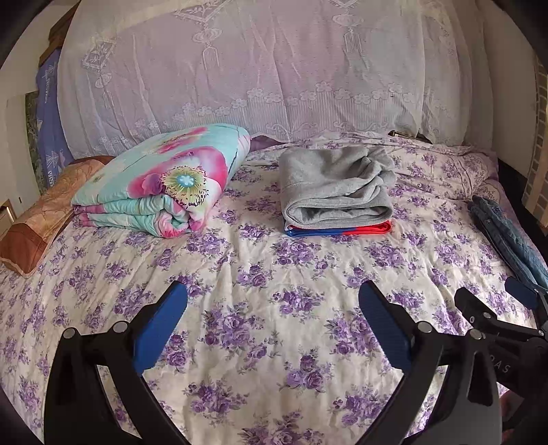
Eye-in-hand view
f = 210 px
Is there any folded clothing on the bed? Yes, there is.
Looking at this photo, is point (116, 286) or the folded floral quilt @ (164, 185) farther from where the picture was taken? the folded floral quilt @ (164, 185)
Depth reading at point (436, 273) in cm? Round it. 28 centimeters
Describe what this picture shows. A black gripper with blue pads reaches over a bed with a purple-flowered cover, where a folded quilt, a brown pillow and some folded clothes lie in front of a headboard draped with a pale cloth.
Estimate how far from the lens point (396, 169) is. I need it in cm. Round it. 50 centimeters
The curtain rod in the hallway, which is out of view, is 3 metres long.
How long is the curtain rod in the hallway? The curtain rod in the hallway is 3 metres long.
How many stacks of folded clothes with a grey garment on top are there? There is one stack with a grey garment on top.
